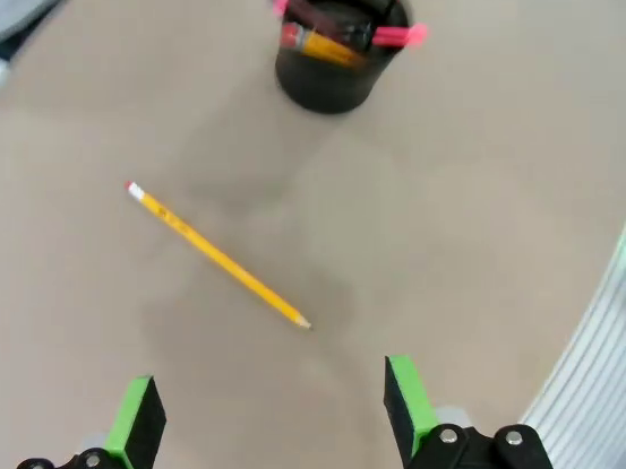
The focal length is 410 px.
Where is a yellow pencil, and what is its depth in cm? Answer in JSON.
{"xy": [162, 213], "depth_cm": 31.4}
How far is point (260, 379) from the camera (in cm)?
32.3
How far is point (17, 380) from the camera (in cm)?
31.9
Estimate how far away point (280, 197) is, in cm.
31.9
